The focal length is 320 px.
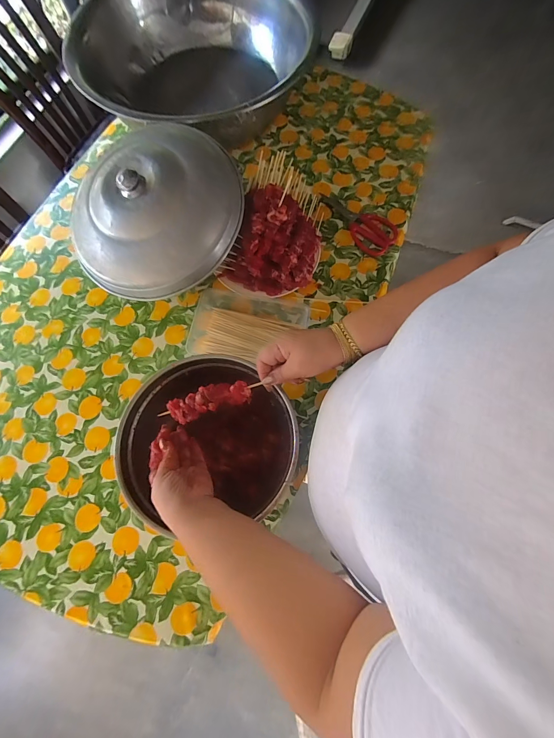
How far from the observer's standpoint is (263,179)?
2.701 ft

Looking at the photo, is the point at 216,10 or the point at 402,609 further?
the point at 216,10

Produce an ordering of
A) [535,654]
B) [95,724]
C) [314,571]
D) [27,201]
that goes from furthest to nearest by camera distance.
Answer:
[27,201]
[95,724]
[314,571]
[535,654]

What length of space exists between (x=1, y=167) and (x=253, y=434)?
4.719 ft

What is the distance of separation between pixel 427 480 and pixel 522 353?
91 mm

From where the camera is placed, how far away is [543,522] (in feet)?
0.475

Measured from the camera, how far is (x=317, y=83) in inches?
37.68

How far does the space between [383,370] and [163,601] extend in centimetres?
56.4

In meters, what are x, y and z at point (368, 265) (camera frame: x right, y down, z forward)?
(0.215, -0.244, 0.753)

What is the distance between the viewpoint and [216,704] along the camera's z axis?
1.098 metres

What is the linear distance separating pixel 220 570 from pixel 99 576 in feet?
1.215

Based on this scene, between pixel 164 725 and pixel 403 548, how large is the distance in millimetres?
1469

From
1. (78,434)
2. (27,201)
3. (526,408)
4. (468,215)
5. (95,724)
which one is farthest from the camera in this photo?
(468,215)

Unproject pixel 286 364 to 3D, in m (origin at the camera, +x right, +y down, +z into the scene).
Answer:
(0.013, -0.006, 0.422)

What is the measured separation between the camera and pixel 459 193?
70.26 inches

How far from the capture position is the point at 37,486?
61.2 cm

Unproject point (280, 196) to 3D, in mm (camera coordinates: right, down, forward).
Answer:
(8, -351, 651)

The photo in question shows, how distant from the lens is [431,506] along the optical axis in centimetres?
18.2

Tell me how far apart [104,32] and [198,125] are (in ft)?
1.628

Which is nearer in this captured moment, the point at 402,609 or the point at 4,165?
the point at 402,609

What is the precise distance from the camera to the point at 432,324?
237 mm

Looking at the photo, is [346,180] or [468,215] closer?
[346,180]

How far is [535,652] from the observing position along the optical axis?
0.129 metres
